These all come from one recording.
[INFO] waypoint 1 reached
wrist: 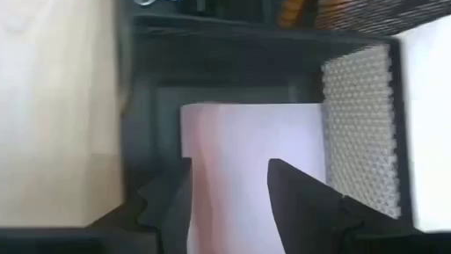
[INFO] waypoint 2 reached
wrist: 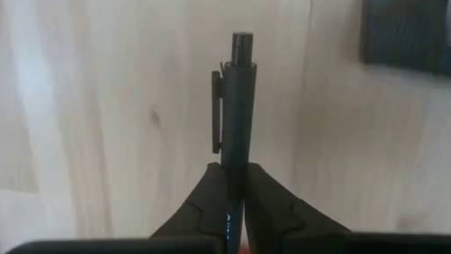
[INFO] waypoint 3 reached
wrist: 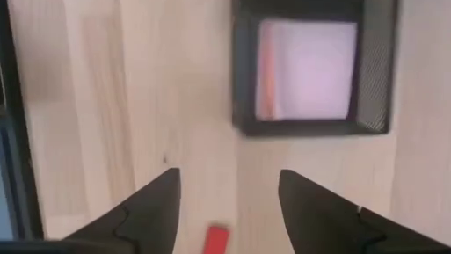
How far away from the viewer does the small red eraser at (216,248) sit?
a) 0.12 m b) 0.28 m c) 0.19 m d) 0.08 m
b)
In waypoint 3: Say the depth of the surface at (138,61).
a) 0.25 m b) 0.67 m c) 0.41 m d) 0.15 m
a)
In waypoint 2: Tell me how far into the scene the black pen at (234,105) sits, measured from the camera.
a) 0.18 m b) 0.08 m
b)
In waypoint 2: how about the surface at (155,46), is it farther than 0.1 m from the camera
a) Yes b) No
a)
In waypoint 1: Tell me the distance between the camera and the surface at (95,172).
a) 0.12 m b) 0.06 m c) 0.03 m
a)
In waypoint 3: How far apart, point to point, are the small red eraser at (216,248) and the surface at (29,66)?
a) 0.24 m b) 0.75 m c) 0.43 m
a)
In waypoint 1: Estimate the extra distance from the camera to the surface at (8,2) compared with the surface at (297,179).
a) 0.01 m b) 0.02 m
b)
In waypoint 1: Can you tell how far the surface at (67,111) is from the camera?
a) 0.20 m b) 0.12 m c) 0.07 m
b)
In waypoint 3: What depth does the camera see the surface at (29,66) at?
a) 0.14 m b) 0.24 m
b)
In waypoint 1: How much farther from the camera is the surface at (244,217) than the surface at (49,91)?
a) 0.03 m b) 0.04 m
a)
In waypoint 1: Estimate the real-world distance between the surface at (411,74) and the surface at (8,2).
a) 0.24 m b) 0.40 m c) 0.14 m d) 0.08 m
a)
